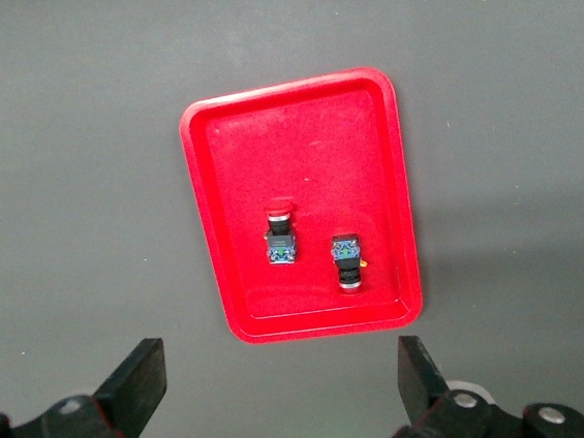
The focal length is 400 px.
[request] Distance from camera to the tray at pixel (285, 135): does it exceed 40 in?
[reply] Nope
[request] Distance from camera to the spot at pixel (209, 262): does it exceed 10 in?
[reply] Yep
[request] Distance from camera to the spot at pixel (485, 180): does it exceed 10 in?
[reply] Yep
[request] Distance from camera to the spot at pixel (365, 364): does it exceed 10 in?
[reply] Yep
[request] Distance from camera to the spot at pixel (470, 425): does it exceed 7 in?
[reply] Nope
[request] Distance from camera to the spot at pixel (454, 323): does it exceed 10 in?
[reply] Yep
